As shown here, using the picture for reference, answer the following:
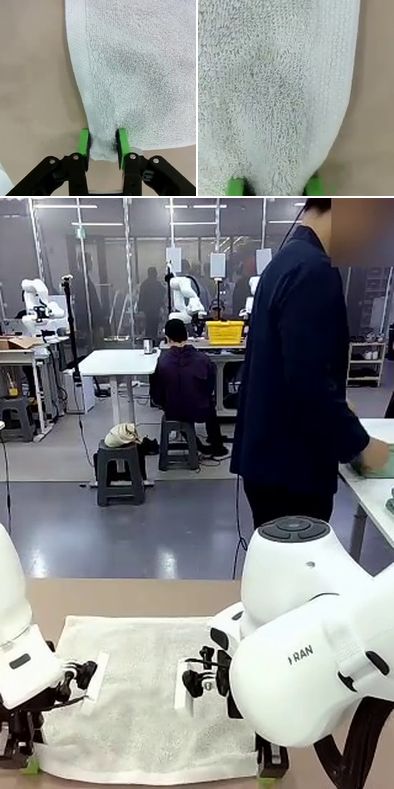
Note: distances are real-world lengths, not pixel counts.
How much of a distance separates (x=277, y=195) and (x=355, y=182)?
4.0 cm

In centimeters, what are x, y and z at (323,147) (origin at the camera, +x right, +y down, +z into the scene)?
(1.3, 2.2, 14.4)

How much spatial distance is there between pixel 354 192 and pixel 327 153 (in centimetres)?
2.8

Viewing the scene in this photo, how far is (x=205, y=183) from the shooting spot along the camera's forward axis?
0.151m

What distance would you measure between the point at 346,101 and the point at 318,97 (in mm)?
13

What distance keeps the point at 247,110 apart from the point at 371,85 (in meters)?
0.056

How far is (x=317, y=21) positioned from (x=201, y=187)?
97mm

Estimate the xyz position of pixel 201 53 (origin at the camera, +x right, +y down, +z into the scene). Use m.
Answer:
(-0.040, -0.019, 0.133)

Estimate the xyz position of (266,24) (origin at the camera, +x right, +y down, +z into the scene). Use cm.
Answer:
(-1.2, -3.0, 13.0)

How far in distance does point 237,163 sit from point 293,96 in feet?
0.136

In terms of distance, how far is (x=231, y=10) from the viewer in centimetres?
12.8

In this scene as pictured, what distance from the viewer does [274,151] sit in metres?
0.141

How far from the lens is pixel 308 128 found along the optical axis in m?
0.141

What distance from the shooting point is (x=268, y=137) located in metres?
0.141

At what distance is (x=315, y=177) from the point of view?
0.476ft

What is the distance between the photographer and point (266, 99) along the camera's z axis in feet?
0.451

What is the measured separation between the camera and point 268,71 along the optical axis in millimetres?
135

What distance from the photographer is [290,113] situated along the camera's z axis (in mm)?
139
